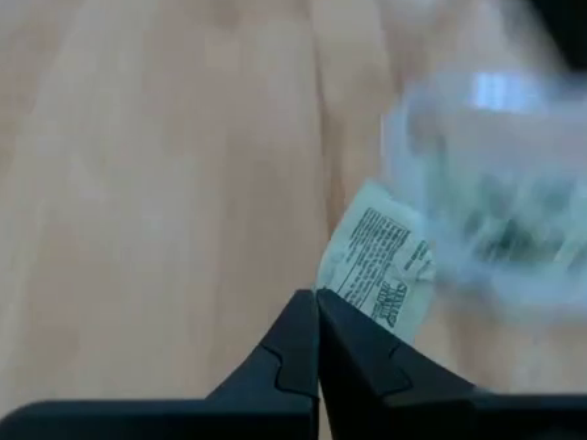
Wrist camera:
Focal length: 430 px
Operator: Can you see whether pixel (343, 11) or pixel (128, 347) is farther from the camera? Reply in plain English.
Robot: Pixel (343, 11), I'd say.
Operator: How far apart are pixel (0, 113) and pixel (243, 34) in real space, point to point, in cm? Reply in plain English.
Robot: I'd say 13.4 cm.
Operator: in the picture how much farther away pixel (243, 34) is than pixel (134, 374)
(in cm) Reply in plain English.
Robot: 11.0 cm.
